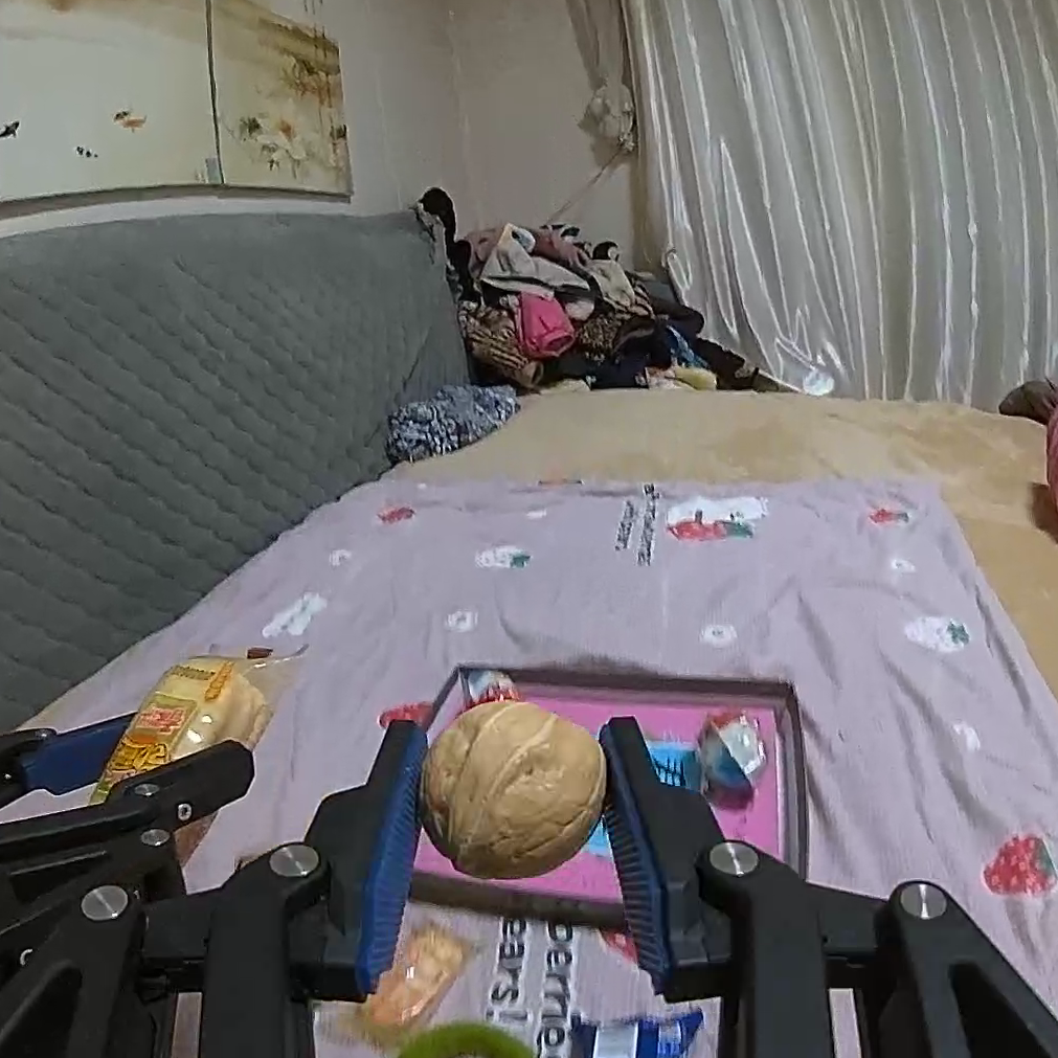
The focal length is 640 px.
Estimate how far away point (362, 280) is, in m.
1.379
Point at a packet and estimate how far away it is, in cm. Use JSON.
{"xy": [188, 713], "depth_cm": 18.3}
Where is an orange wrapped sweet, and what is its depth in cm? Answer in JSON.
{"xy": [417, 974], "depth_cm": 31.8}
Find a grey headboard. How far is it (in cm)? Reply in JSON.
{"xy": [49, 427], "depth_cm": 65.2}
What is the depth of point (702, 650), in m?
0.597
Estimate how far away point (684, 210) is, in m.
2.229
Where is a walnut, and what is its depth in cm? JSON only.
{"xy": [513, 793], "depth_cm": 9.5}
